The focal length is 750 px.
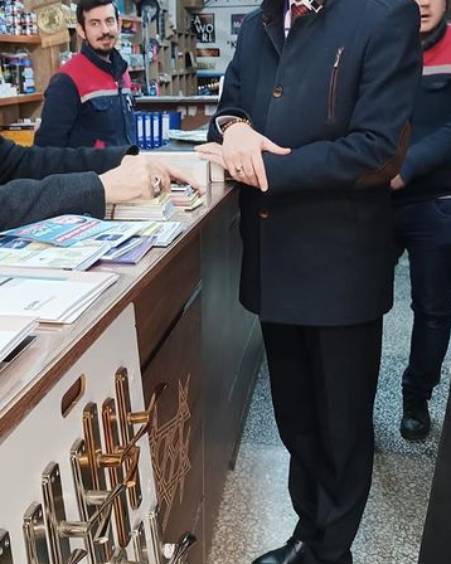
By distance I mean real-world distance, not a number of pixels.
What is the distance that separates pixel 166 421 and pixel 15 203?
0.60 m

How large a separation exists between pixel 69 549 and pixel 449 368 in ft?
10.1

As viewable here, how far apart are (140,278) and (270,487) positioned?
67.6 inches

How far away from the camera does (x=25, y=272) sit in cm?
123

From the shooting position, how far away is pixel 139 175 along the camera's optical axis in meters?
1.74

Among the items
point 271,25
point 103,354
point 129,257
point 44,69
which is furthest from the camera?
point 44,69

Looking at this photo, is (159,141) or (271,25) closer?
(271,25)

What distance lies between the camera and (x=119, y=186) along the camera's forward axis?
1.72 metres

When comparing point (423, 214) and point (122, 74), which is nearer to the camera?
point (423, 214)

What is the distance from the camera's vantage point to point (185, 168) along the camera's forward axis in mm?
2183

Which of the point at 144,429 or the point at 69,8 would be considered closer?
the point at 144,429

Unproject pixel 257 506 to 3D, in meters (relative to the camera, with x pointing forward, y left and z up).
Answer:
(2.66, -0.11, -0.78)

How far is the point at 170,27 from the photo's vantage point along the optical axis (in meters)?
8.72

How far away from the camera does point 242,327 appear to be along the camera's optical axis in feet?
10.2

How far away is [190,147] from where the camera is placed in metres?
3.33

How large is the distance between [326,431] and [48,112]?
2.31 m

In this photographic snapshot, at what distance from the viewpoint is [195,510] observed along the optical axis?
2098mm

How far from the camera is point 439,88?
9.56ft

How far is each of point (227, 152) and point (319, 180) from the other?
9.0 inches

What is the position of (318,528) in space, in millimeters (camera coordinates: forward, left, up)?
(2107, -248, -667)

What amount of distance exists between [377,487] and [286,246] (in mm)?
1319

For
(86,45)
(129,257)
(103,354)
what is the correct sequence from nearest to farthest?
(103,354)
(129,257)
(86,45)

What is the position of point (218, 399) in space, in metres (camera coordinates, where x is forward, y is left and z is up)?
(2.51, 0.03, -0.39)
